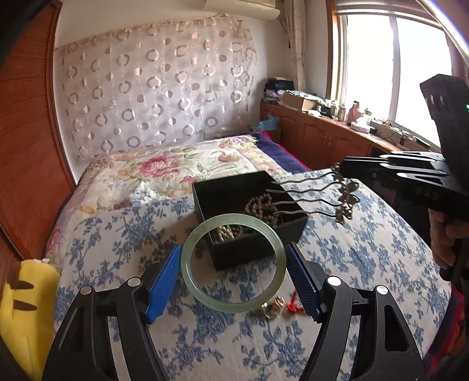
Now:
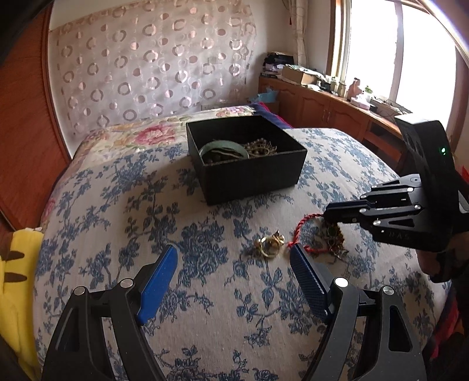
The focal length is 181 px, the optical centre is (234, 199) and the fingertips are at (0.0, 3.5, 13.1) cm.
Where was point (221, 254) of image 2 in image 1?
[229, 316]
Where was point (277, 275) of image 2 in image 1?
[277, 332]
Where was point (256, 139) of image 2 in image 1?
[260, 194]
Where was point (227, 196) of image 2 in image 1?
[233, 262]
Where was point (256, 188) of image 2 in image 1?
[260, 252]
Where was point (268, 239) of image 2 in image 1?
[270, 303]
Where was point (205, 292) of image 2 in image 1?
[217, 347]
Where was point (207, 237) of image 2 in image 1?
[217, 301]
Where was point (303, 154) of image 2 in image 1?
[304, 221]
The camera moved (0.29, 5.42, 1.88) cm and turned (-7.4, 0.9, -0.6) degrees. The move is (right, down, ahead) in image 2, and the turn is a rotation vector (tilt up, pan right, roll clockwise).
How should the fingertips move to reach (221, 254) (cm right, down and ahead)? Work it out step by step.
In image 1: (229, 316)
Lens distortion: too large to triangulate
Depth ≈ 16.6 cm
Right of the camera ≈ -1.2 cm
Down from the camera ≈ 5.2 cm
Offset = (right, down, depth) − fingertips = (-1.2, 5.2, 16.6) − (0.0, 3.5, 13.1) = (-1.2, 1.7, 3.5) cm
If I closed now, would that point be between the fingertips? no
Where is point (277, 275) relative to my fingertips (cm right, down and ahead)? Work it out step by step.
In image 1: (277, 332)
Lens distortion: too large to triangulate
Depth ≈ 15.1 cm
Right of the camera ≈ 4.0 cm
Down from the camera ≈ 6.9 cm
Offset = (right, down, depth) − fingertips = (4.0, 6.9, 15.1) − (0.0, 3.5, 13.1) = (4.0, 3.4, 2.0) cm
If I closed now, would that point be between the fingertips? no
